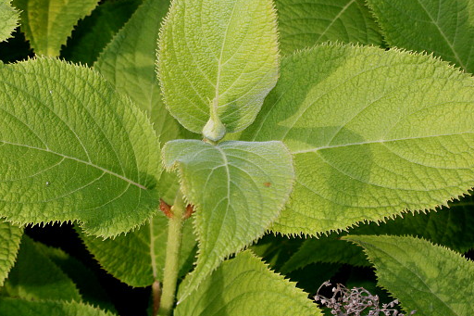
The leaf with toothed margin at x=391, y=133 and the plant stem at x=172, y=257 are 123 millimeters apart.
In camera coordinates, the plant stem at x=172, y=257 has a depth of 535 millimeters.
In the real scene, pixel x=63, y=13 and pixel x=132, y=69 are separated by 68 millimeters, point to point.
Looking at the leaf with toothed margin at x=391, y=133 and pixel x=132, y=69, what sits nearer the lens is the leaf with toothed margin at x=391, y=133.
The estimated depth of pixel x=125, y=157 from the camera is 518 millimeters.
Pixel x=63, y=13 lies at roughly 629 millimeters from the camera.
The direct distance between pixel x=7, y=247 and pixel x=125, y=157 works out to 100 millimeters.
